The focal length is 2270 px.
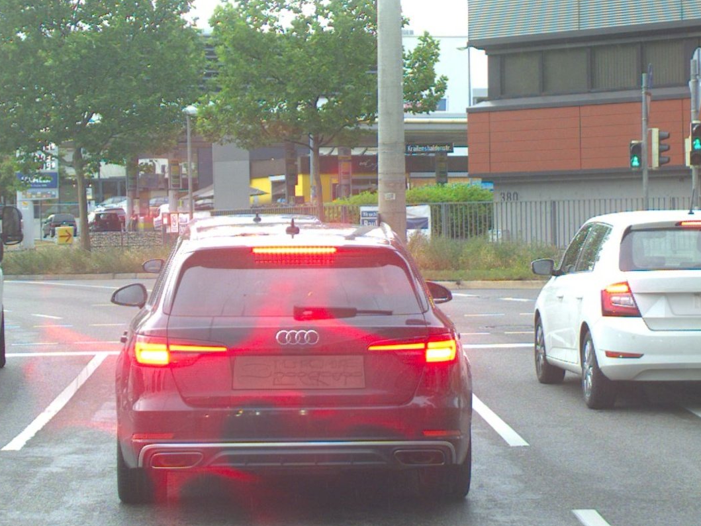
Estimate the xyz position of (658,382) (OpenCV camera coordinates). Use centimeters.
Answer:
(222, 85, 1634)

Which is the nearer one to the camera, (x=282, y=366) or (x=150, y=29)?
(x=282, y=366)

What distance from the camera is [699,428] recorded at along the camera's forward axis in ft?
52.0

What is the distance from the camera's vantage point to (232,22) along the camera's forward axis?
174ft

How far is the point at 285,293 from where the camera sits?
10.7m

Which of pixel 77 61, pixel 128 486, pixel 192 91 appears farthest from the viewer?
pixel 192 91

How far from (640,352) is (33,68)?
46450 millimetres

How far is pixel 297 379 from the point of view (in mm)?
10578

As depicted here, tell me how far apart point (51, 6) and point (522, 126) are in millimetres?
15193

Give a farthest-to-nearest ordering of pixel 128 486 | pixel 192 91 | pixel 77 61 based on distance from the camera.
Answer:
pixel 192 91, pixel 77 61, pixel 128 486

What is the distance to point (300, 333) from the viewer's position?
34.9 ft

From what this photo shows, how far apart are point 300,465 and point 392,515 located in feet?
1.87

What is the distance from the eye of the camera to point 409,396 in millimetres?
10671

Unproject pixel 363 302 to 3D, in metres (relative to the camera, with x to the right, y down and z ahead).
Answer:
(0.06, 0.18, 10.61)

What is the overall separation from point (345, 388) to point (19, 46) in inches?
1976

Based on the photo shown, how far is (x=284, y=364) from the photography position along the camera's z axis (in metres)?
10.6

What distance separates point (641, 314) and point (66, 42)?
44498 millimetres

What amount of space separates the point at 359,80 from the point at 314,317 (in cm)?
4199

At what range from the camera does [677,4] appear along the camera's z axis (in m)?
63.4

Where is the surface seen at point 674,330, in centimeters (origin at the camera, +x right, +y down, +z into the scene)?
(231, 47, 1615)

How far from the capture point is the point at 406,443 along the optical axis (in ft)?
34.9

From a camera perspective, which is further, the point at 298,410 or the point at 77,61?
the point at 77,61
